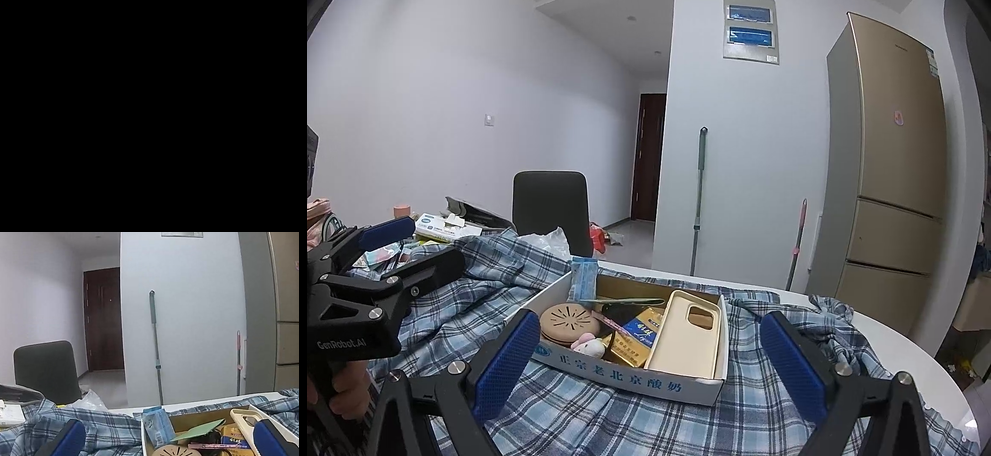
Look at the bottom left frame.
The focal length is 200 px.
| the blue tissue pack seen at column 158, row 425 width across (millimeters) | 49 |
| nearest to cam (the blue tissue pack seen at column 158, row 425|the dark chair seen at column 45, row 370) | blue tissue pack |
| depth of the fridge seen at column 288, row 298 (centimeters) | 97.2 |
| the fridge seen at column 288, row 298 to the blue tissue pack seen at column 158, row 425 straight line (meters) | 1.058 |
